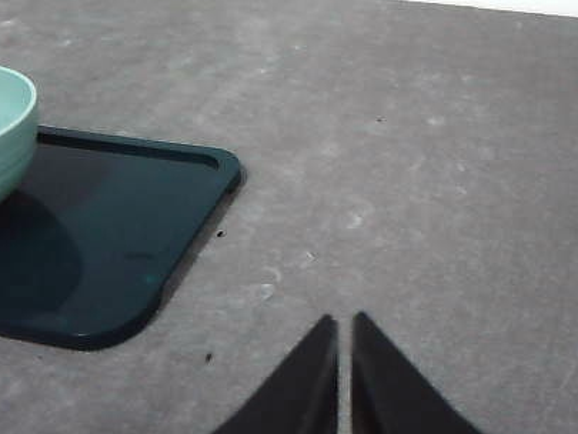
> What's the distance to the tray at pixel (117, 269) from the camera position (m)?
0.318
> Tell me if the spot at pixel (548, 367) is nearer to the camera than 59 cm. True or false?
True.
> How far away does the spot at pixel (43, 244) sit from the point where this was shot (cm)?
33.4
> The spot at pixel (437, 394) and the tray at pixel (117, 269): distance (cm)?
24.9
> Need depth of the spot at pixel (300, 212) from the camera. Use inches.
14.2
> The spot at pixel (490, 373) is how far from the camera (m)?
0.265
